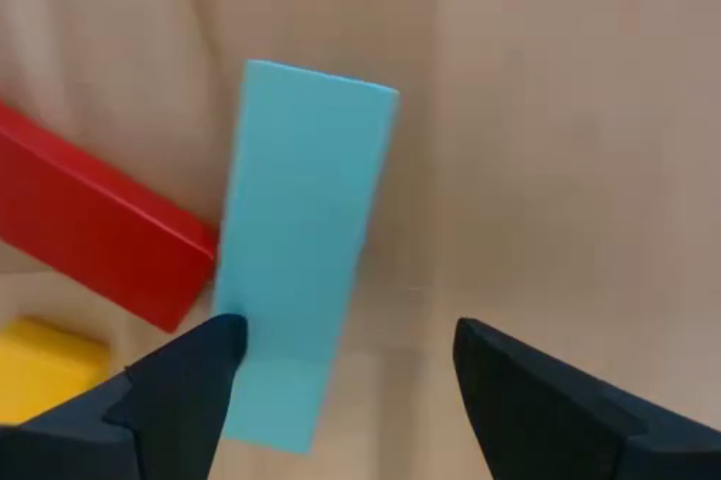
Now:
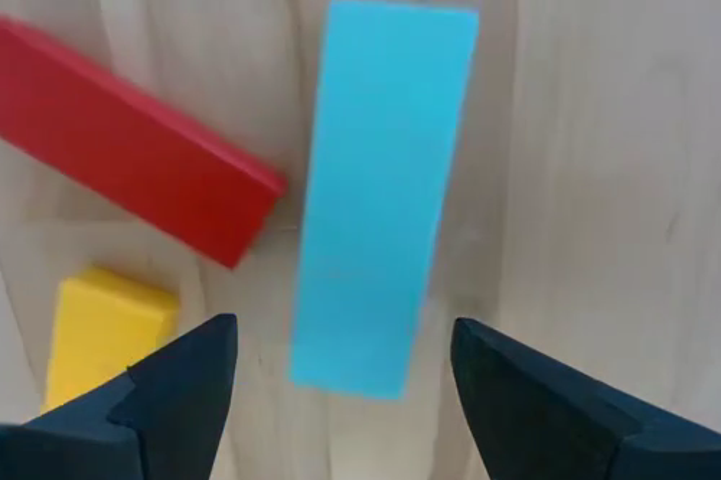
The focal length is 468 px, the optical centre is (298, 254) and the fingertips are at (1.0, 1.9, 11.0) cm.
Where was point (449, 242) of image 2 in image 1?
[373, 298]
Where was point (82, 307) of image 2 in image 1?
[9, 365]
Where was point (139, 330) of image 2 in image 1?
[67, 386]
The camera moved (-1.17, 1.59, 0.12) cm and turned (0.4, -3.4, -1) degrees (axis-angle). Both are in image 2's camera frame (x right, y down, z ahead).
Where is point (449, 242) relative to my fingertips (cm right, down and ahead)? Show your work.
Same point in image 1: (373, 298)
Lens distortion: small
With the camera's turn undone = (373, 298) rotated by (-0.4, 3.4, 1) degrees = (401, 303)
Disparity in y = 303 - 242 = 61 px
Pixels from centre = 303 - 254 = 49 px
Depth = (focal length * move down - pixels from centre * move ahead) / disparity = (468 * 1.59 - 49 * 0.12) / 61 = (744.12 - 5.88) / 61 = 738.24 / 61 = 12.1 cm
Right of the camera = (x - centre x) * depth / focal length = (449 - 298) * 12.1 / 468 = 3.9 cm
Down from the camera = (y - centre y) * depth / focal length = (242 - 254) * 12.1 / 468 = -0.3 cm
Offset = (right, down, depth) - fingertips = (3.9, -0.3, 12.1) - (1.0, 1.9, 11.0) = (2.9, -2.2, 1.1) cm
Would the fingertips close on that exact spot? no
